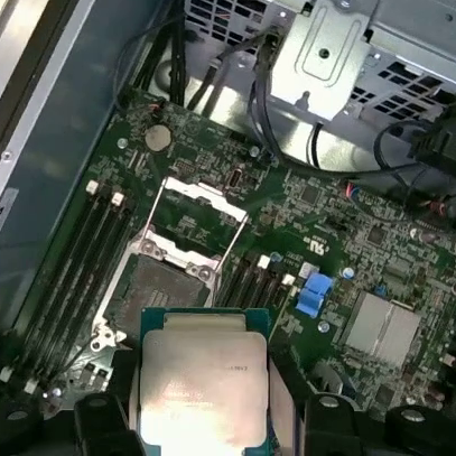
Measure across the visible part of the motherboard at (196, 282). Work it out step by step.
Real span ~ 30.5 cm
Opposite edges: (60, 223), (437, 387)
Apparent span = sqrt((437 - 60)**2 + (387 - 223)**2) = 411 px
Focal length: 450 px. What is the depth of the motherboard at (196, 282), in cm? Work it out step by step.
Distance = focal length * real span / apparent span = 450 * 30.5 / 411 = 33.4 cm
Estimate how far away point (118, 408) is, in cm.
10.4
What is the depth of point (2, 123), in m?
0.190
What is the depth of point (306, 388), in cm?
12.2
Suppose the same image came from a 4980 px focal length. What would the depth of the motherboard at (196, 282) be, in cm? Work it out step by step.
Distance = focal length * real span / apparent span = 4980 * 30.5 / 411 = 369.6 cm
